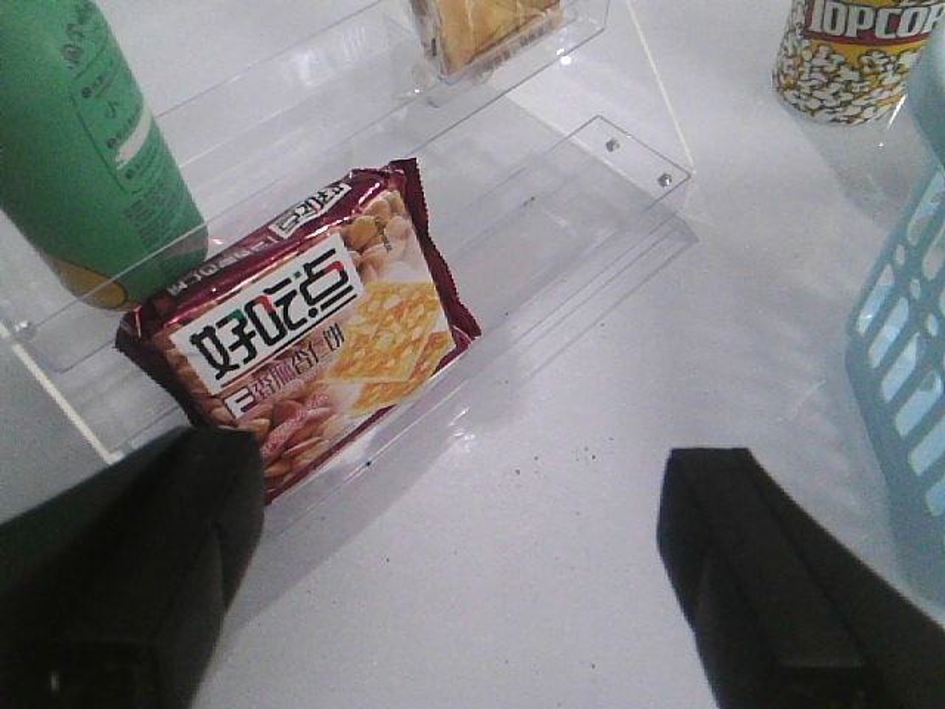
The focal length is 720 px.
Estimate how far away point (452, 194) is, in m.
0.490
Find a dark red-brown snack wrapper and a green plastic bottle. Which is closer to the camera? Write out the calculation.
Dark red-brown snack wrapper: at (290, 340), depth ≈ 31.5 cm
Green plastic bottle: at (93, 188), depth ≈ 26.5 cm
Compare the depths: 26.5 < 31.5
Answer: green plastic bottle
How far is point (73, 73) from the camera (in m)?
0.236
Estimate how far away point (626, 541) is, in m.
0.356
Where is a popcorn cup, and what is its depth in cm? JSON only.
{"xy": [848, 55], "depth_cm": 46.4}
